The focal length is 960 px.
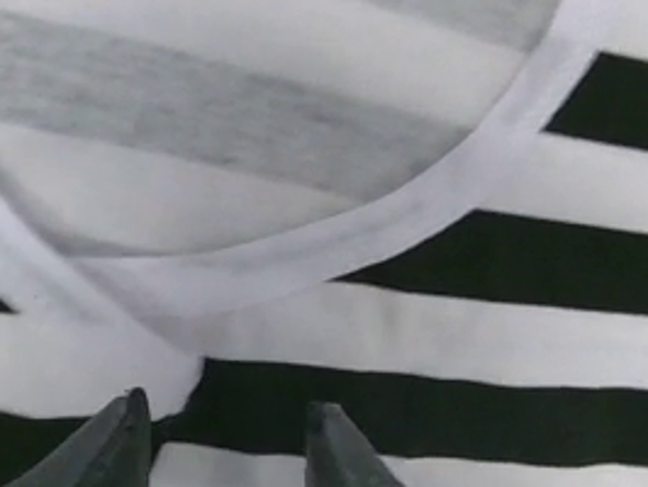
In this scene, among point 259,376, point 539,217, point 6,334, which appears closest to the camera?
point 6,334

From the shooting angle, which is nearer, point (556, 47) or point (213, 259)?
point (213, 259)

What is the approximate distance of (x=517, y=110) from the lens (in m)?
0.213

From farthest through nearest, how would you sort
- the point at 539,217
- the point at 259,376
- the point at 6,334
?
the point at 539,217, the point at 259,376, the point at 6,334

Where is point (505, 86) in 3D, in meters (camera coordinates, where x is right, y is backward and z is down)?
(0.039, -0.211, -0.034)

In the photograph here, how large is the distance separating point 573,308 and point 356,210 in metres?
0.062

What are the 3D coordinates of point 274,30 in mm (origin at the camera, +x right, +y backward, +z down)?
(-10, -189, -41)

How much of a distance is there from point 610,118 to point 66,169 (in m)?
0.122

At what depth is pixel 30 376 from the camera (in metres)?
0.182

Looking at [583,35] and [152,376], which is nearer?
[152,376]

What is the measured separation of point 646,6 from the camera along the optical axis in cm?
22.1

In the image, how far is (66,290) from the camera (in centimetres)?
18.2

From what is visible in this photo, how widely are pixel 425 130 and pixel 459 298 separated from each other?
1.52 inches

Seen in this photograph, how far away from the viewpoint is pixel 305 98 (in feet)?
0.635

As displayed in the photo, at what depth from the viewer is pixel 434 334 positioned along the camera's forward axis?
0.215 m

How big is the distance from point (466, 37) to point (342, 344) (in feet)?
0.229

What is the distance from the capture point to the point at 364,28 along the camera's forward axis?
0.196m

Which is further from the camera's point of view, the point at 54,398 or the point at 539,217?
the point at 539,217

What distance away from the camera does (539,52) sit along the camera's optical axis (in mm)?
213

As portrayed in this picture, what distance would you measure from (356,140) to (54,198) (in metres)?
0.063

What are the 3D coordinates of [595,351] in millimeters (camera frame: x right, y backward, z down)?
(65, -233, 26)

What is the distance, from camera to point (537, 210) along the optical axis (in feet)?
0.720

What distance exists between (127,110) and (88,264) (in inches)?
1.19
